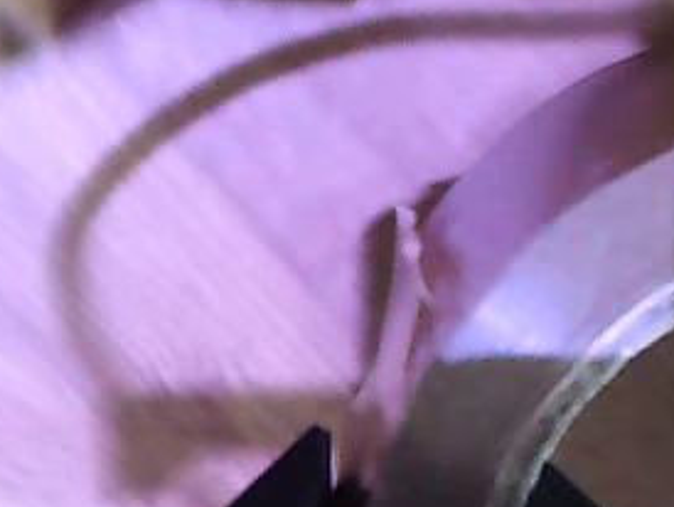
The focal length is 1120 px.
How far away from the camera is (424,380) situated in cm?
10.0

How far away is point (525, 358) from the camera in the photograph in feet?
0.323

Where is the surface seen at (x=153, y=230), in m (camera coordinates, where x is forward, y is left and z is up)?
(0.164, 0.027, 0.003)

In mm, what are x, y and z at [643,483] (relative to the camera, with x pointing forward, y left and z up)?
(176, -48, -36)

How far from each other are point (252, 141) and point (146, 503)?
6.2 centimetres

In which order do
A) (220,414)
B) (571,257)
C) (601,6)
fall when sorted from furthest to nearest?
1. (220,414)
2. (601,6)
3. (571,257)

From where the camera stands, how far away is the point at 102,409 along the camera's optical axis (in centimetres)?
17.4

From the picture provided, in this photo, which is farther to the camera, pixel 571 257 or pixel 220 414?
pixel 220 414

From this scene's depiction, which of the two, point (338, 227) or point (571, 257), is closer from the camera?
point (571, 257)

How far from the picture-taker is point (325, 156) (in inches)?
6.30

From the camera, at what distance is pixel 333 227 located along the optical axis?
163mm

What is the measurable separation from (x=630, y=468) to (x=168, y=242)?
0.080 meters

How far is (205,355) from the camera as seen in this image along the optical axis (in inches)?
6.72

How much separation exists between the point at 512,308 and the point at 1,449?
0.352 feet

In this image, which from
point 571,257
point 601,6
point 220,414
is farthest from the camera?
point 220,414

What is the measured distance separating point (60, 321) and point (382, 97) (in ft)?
0.193

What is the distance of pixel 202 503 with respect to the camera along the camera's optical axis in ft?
0.588

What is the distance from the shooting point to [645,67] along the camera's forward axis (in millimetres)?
146

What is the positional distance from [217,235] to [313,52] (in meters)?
0.030

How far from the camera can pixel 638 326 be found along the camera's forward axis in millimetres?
96

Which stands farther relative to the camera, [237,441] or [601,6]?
[237,441]

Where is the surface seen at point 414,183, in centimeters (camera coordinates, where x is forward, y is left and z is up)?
(16.1, -1.1, 1.0)
